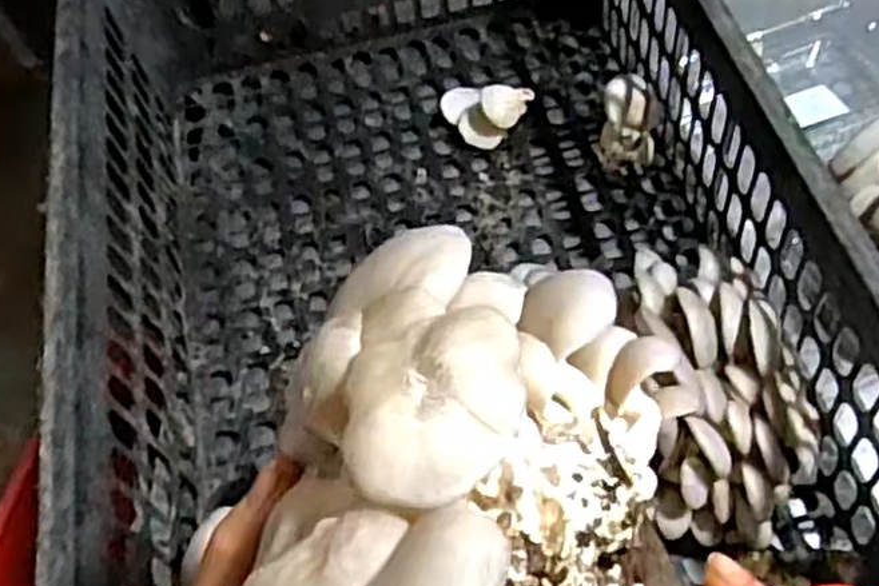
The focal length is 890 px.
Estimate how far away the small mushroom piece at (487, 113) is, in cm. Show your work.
Endpoints: (439, 100), (533, 100)
Physical size ≈ 7.4 cm
Apparent size = 533 - 439 = 94 px
Distance from the camera = focal length * physical size / apparent size = 890 * 7.4 / 94 = 70.1 cm
